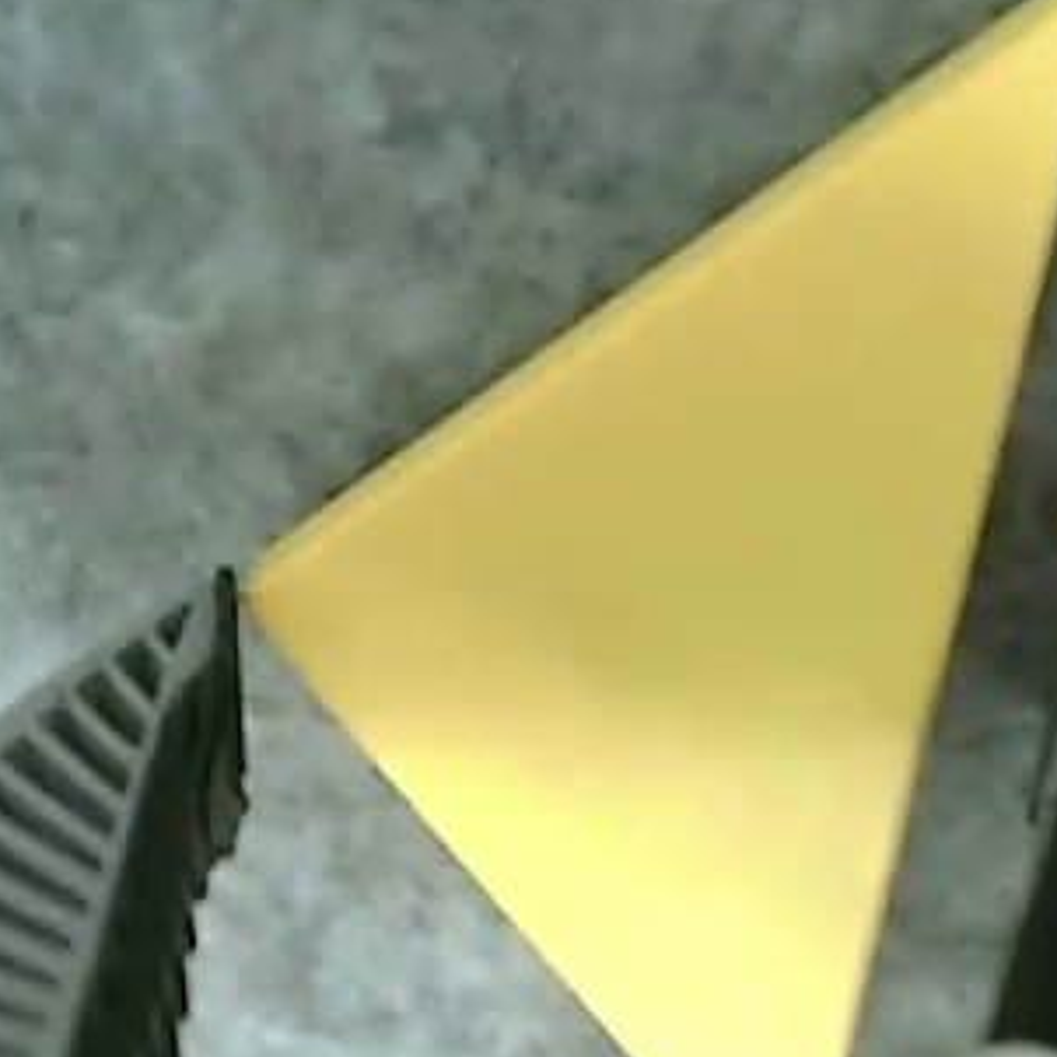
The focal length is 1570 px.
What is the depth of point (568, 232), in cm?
12.7
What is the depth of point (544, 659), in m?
0.133
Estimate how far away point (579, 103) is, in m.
0.123
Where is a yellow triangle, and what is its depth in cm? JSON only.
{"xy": [722, 600], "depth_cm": 12.9}
